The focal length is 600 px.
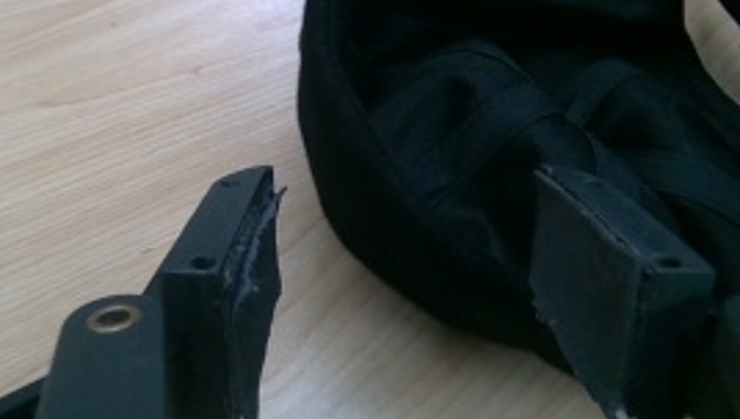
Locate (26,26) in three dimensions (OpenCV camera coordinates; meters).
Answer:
(-0.142, -0.076, 0.236)

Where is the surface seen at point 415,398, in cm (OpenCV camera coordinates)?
(1.2, 5.1, 16.4)

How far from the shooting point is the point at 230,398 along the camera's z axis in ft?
0.247

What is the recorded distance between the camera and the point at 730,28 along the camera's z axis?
0.921 feet

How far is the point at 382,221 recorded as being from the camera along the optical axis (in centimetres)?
12.8

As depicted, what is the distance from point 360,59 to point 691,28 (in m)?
0.176

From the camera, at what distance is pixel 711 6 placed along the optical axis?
0.952ft

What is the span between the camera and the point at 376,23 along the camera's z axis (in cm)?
20.1

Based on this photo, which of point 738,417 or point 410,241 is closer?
point 738,417

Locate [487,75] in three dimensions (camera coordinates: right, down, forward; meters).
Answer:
(0.036, -0.042, 0.186)

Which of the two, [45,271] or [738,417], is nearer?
[738,417]

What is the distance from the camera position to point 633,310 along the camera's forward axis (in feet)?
0.242

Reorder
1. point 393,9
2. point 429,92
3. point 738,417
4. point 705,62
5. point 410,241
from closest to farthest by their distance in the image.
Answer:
point 738,417 → point 410,241 → point 429,92 → point 393,9 → point 705,62

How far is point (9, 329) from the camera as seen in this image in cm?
16.4

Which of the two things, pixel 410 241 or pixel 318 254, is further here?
pixel 318 254

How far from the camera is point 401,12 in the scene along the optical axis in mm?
210

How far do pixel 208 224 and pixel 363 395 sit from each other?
0.096 metres

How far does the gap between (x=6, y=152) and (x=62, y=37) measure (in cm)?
6.3

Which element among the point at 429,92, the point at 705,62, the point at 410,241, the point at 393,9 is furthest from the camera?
the point at 705,62

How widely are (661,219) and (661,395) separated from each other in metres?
0.106

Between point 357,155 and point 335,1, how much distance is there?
1.89 inches

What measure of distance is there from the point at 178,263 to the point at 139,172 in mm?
138

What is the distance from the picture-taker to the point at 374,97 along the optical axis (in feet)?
0.621
